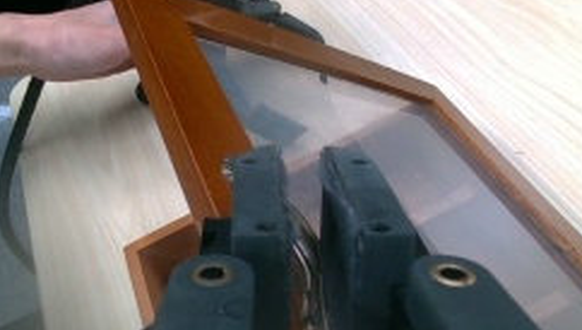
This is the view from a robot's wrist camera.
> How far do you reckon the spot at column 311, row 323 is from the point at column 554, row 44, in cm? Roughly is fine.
36
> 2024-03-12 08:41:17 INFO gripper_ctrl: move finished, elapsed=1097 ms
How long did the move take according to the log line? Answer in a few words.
1097 ms
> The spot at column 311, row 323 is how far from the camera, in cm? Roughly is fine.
10
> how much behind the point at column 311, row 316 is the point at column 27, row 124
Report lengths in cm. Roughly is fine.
34
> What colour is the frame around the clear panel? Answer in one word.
Brown
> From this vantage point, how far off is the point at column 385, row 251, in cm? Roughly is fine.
8
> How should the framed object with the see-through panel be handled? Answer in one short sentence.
Hold it by the frame and avoid pressing on the clear panel.
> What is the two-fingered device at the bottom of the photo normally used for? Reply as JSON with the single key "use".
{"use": "gripping and holding objects"}
